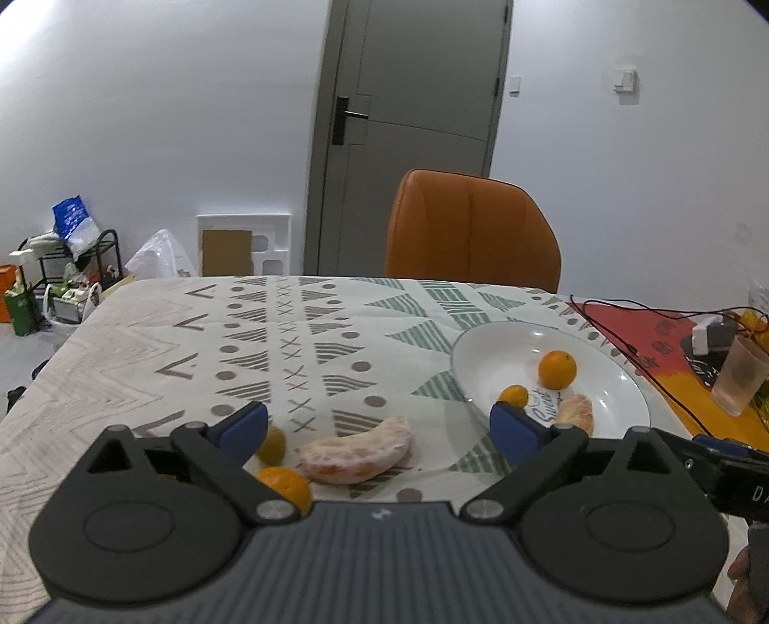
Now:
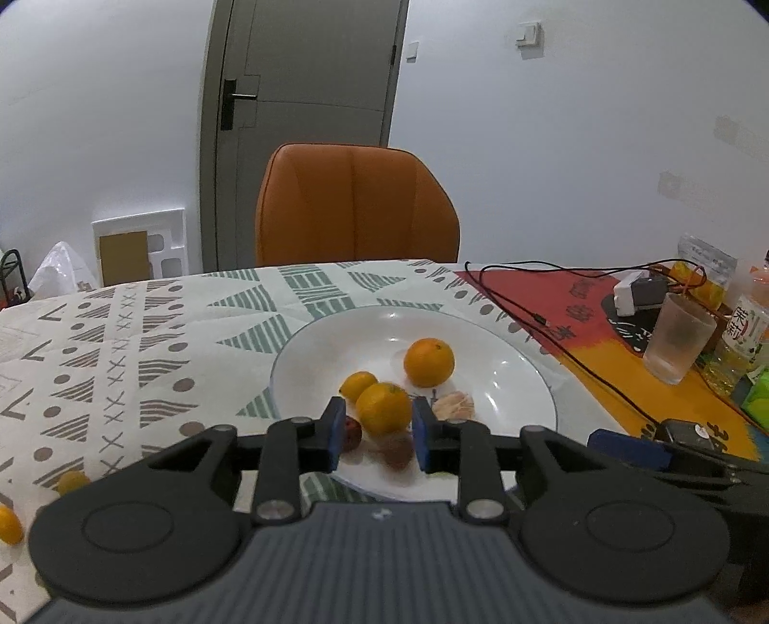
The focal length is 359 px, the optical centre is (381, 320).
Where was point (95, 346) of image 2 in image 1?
[260, 325]
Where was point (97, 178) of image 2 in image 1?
[205, 175]
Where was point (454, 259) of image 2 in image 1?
[556, 290]
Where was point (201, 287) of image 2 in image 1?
[353, 288]
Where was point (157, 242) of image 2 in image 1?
[261, 243]
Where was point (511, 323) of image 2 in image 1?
[612, 348]
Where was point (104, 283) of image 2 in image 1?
[206, 273]
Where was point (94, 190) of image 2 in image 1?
[201, 185]
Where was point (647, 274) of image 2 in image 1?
[720, 319]
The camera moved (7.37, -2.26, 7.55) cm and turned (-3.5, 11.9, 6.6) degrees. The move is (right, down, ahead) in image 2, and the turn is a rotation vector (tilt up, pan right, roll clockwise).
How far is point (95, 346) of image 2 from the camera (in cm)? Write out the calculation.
Same point in image 1: (260, 325)
Lens distortion: too large to triangulate
Depth by eye: about 27.0 cm
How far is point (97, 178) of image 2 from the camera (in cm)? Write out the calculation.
Same point in image 1: (205, 175)
Lens distortion: too large to triangulate
Depth by eye: about 109.7 cm
